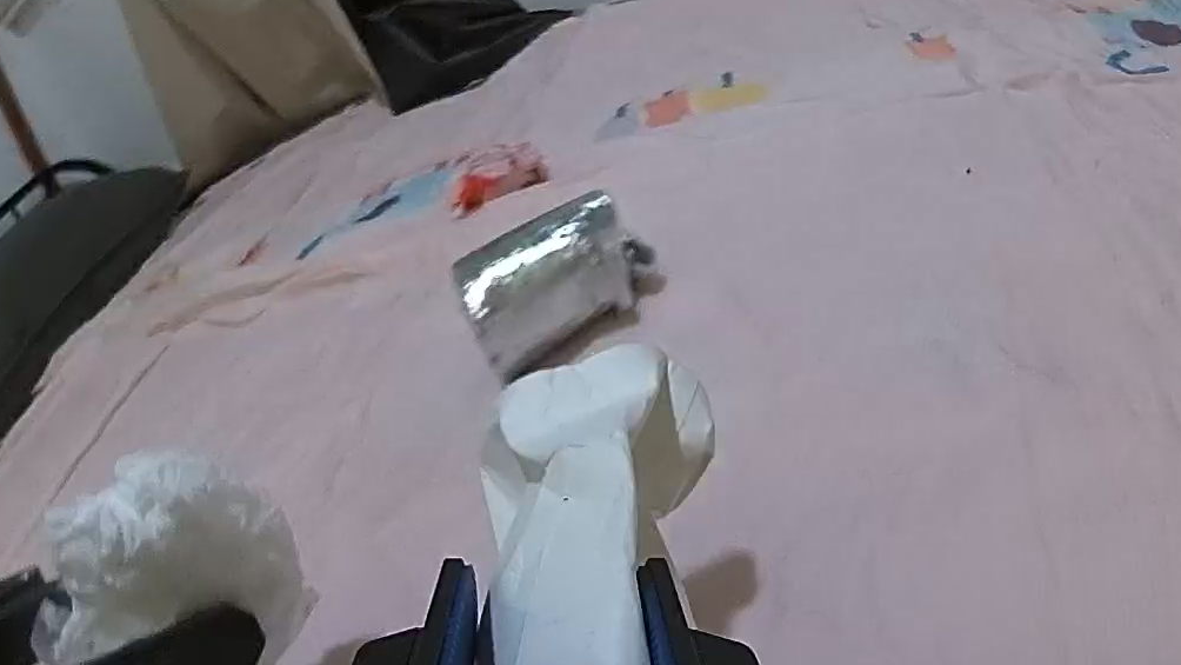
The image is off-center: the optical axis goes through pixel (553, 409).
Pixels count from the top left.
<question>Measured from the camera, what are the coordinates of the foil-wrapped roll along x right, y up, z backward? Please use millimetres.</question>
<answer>(-3, 47, -286)</answer>
